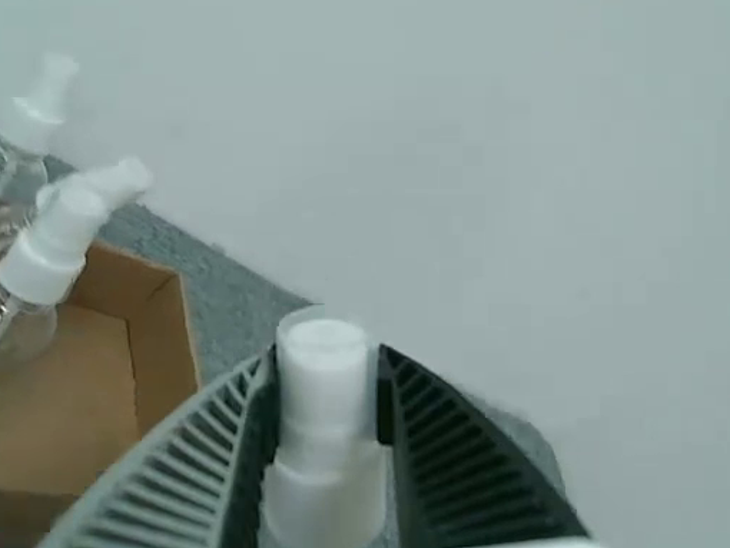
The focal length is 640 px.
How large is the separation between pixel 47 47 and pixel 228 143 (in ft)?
0.465

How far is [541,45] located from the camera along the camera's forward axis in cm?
49.2

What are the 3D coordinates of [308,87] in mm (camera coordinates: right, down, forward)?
(-44, -143, 501)

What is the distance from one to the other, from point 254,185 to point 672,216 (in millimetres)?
386

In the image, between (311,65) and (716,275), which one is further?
(716,275)

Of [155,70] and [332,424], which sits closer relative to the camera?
[332,424]

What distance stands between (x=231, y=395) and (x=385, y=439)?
3.1cm

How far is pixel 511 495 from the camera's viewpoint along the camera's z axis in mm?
90

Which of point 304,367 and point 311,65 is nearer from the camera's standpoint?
point 304,367

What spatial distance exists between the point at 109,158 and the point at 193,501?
0.493 meters

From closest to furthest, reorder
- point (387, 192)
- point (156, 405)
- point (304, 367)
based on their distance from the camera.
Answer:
point (304, 367), point (156, 405), point (387, 192)

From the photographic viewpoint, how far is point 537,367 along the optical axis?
72.5 cm

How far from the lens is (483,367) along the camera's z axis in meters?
0.716

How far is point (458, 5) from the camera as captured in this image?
46.9 cm

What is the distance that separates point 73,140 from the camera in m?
0.511

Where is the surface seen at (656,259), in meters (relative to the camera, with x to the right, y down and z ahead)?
(0.288, -0.014, 0.641)

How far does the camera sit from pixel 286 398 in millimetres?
126

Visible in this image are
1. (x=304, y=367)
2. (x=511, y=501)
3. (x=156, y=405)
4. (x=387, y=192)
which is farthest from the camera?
(x=387, y=192)

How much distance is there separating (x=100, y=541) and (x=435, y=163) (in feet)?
1.614

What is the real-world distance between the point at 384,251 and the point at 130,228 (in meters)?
0.221

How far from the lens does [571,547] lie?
0.078 metres

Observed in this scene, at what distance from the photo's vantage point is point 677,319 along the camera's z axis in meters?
0.699

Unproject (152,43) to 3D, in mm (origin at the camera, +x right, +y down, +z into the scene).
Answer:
(-153, -166, 470)
